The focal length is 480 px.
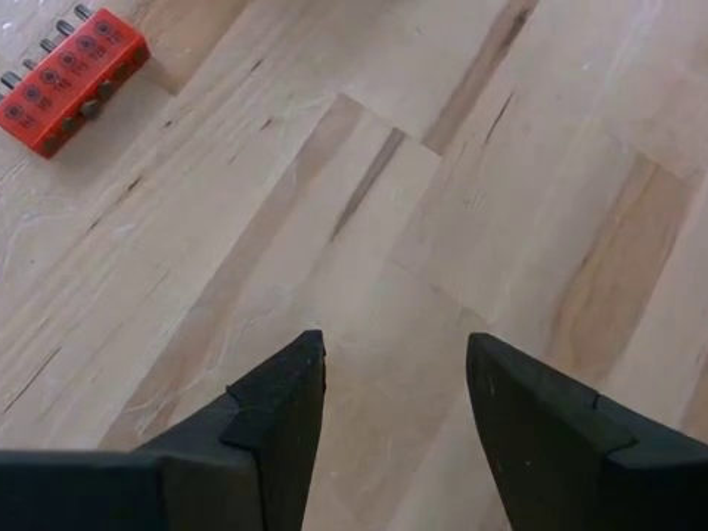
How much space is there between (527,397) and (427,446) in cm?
8.4

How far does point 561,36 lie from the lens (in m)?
0.184

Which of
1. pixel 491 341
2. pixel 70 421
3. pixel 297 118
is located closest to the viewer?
pixel 491 341

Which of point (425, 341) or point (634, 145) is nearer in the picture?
point (425, 341)

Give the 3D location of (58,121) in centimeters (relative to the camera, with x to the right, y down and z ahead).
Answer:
(-8.9, -4.3, 14.2)

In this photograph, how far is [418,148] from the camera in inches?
6.60

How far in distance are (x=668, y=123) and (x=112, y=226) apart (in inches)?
8.07

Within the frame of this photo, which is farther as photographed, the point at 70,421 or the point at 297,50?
the point at 297,50

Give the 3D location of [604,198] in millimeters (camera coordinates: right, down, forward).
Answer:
(91, -24, 175)

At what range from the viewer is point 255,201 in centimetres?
15.6

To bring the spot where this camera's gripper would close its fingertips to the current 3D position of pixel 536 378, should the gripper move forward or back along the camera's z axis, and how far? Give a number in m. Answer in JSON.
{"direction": "back", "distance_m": 0.028}

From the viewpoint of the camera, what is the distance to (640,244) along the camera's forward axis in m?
0.174

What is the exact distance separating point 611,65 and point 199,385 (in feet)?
0.624

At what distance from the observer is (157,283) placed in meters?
0.147

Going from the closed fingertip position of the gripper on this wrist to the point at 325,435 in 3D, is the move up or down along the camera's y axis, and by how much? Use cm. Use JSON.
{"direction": "down", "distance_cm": 3.2}

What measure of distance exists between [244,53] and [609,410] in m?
0.154

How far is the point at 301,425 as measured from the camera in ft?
0.275

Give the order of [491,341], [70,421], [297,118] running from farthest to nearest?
1. [297,118]
2. [70,421]
3. [491,341]

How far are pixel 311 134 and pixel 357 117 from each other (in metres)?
0.017

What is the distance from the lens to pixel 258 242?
0.154 m

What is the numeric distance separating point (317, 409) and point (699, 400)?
146 mm

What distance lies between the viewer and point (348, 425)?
5.82 inches

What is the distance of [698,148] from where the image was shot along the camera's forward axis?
0.605 ft

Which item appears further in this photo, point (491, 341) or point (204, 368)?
point (204, 368)

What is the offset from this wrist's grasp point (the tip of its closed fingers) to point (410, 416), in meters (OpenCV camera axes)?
(0.009, 0.028, 0.042)

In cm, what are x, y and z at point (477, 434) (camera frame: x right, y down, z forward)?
(4.0, 5.4, 15.3)

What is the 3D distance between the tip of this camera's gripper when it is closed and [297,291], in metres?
0.053
